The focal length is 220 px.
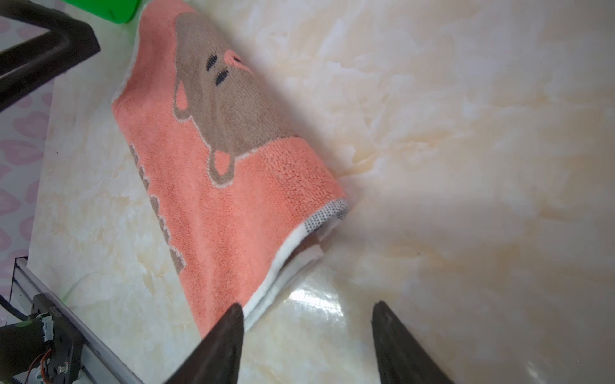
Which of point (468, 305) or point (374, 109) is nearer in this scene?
point (468, 305)

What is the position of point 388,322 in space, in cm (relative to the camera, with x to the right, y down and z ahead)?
(3.0, 4.5, 7.9)

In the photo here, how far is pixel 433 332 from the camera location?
10.1cm

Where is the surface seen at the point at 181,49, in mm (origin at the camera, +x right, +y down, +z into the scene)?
(-103, -111, 178)

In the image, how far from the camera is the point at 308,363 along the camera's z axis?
129mm

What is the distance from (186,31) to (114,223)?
23.3 cm

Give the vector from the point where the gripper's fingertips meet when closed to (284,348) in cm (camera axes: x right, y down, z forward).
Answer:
(-1.2, 4.3, 4.3)

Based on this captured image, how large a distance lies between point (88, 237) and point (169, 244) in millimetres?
228

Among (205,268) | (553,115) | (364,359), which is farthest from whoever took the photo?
(205,268)

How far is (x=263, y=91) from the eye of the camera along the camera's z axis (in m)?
0.140

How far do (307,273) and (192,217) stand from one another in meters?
0.100

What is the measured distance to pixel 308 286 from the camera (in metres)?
0.133

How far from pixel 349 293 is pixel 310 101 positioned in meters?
0.114

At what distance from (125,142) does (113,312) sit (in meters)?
0.193

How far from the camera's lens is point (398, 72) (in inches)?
4.64

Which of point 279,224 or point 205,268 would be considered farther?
point 205,268

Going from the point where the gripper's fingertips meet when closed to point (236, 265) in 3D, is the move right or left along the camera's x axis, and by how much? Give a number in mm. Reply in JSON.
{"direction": "left", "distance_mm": 45}

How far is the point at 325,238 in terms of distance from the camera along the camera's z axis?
130 millimetres

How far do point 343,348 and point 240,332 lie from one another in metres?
0.063

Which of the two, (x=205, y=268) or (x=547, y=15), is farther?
(x=205, y=268)

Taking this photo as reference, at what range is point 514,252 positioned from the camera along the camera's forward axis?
0.090 meters

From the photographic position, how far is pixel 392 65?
120 millimetres

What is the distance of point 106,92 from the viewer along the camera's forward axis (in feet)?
1.044

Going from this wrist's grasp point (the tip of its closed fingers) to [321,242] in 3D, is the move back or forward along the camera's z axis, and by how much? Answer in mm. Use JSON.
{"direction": "forward", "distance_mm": 37}

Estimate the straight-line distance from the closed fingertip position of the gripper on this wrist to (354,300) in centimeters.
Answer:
3.8

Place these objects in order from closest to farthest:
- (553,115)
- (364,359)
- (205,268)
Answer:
(553,115) < (364,359) < (205,268)

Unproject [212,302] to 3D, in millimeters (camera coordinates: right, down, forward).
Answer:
(-66, 73, 152)
